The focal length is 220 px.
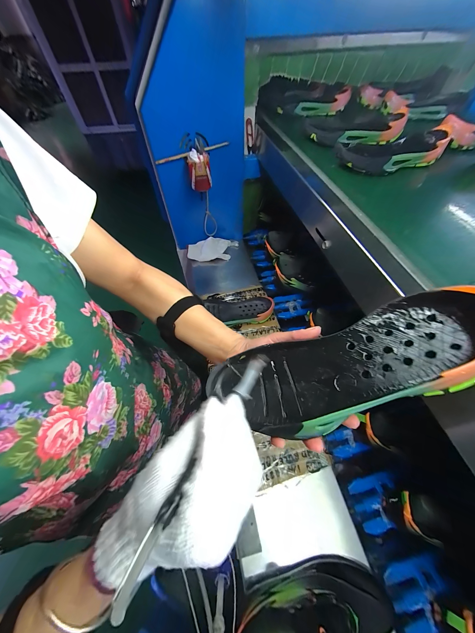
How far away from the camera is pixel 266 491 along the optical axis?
0.477 m

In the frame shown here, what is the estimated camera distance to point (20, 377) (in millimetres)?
148

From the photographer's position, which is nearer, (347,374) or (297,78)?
(347,374)

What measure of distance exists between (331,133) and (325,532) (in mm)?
900

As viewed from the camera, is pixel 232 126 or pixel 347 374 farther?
pixel 232 126

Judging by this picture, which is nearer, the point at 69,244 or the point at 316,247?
the point at 69,244

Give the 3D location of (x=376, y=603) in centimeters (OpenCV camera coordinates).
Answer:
(22.7, 46.8, 36.0)

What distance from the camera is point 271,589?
1.231 feet

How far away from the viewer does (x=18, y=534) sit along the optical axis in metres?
0.229

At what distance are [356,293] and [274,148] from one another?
1.540 feet

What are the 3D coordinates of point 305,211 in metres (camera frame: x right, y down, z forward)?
(0.153, -0.236, 0.496)

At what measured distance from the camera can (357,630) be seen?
0.336 meters

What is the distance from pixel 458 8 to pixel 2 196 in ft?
3.429

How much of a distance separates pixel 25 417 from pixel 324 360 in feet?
0.832

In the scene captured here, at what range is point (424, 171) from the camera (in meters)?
0.516

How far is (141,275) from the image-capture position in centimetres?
34.1

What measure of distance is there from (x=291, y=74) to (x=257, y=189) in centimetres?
31.2

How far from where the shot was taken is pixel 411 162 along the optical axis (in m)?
0.488

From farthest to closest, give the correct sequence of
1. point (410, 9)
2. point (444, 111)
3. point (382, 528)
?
point (444, 111) > point (410, 9) > point (382, 528)

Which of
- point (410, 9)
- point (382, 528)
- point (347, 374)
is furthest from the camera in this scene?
point (410, 9)

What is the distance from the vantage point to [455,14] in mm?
549

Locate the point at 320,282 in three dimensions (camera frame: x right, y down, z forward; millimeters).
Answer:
(279, -115, 744)

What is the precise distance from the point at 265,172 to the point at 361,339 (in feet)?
2.244
